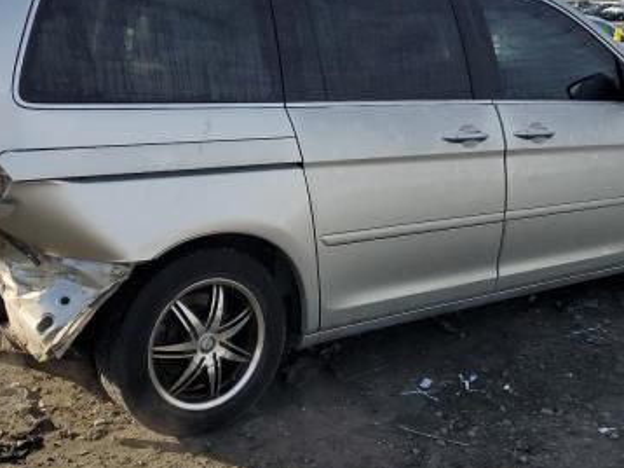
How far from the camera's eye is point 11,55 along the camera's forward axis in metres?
3.32

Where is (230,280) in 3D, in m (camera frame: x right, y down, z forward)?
(-0.33, 0.18, 3.81)

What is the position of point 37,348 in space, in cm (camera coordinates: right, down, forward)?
(-100, 42, 345)

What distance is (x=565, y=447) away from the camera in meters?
3.98

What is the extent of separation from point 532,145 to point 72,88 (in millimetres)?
2385

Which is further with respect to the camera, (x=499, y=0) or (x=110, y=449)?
(x=499, y=0)

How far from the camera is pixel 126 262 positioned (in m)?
3.46

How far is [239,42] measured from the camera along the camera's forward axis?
389cm

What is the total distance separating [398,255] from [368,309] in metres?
0.28

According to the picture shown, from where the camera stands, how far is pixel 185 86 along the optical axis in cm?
371

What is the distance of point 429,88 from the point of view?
4.47m

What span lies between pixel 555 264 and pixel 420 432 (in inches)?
58.0

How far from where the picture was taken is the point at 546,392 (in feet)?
14.8

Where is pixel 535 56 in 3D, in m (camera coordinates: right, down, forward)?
(1.16, -0.92, 4.96)

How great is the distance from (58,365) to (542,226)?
253cm

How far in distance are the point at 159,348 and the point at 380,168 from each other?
124 cm

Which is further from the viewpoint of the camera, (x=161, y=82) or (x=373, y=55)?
(x=373, y=55)

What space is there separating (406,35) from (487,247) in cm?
110

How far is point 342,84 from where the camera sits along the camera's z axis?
4165 mm

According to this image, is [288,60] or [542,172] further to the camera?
[542,172]

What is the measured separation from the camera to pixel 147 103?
11.7 ft
